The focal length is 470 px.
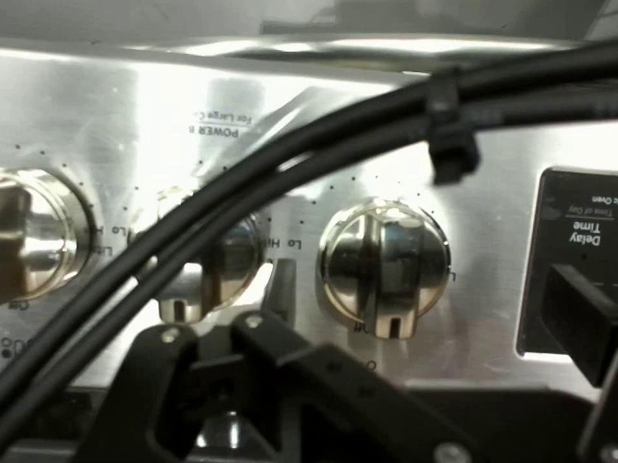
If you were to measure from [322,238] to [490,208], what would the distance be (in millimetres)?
70

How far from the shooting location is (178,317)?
163mm

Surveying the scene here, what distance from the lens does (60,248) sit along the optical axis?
7.12 inches

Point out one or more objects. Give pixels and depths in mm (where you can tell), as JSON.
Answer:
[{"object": "steel panel", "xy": [484, 212], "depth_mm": 190}, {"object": "knob", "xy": [368, 270], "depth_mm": 171}, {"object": "cable", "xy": [229, 189]}, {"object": "keypad", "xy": [606, 212], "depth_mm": 188}]

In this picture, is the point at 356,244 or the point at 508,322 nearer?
the point at 356,244

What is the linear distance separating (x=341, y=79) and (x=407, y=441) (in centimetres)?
14.5

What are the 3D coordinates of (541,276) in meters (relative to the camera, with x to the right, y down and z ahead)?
(0.098, 0.019, 0.194)

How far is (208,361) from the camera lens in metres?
0.110

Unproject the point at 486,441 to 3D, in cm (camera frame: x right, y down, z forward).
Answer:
(3.1, 3.7, 8.1)

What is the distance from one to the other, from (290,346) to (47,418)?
15.1 cm

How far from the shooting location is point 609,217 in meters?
0.189

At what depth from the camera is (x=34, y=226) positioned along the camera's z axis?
0.176 meters

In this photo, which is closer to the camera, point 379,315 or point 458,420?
point 458,420

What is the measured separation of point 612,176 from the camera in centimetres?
18.5

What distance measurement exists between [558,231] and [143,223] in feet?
0.549

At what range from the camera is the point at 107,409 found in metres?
0.090

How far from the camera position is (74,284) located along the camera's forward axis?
200 millimetres
